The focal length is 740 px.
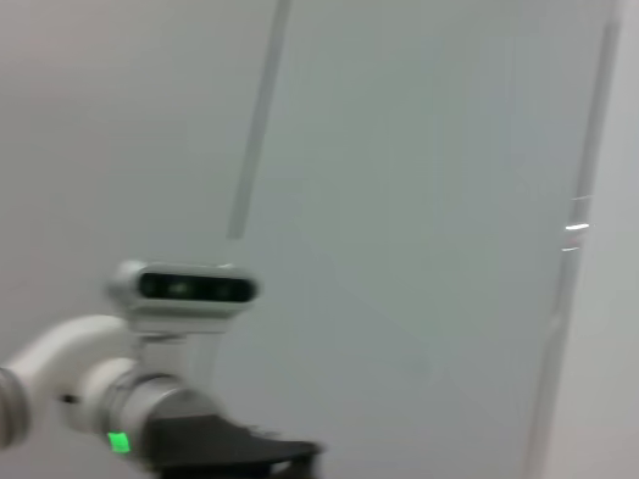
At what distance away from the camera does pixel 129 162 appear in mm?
785

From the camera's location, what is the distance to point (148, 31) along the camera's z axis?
2.620 feet

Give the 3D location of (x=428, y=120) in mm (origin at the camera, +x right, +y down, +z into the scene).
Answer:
(127, -139, 857)

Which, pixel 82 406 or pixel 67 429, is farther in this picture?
pixel 67 429

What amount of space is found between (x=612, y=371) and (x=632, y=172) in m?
0.218

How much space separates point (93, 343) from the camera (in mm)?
509

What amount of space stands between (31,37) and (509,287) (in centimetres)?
58.7

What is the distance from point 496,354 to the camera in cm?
86.1

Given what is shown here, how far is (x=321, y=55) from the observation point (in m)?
0.836

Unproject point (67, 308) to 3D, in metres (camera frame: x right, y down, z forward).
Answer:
(-0.255, 0.071, 0.764)

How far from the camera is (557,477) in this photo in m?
0.800

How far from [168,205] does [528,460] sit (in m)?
0.504

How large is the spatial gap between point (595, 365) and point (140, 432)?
1.693 ft

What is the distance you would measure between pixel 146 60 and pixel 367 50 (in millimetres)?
244

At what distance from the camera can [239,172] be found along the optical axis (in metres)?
0.809

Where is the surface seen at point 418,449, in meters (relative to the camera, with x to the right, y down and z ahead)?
(0.114, 0.240, 0.838)

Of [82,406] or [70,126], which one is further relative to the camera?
[70,126]

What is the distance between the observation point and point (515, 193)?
87.3cm

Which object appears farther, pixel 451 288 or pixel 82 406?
pixel 451 288

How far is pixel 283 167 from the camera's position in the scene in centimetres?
81.9

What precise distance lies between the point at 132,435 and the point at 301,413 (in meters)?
0.363
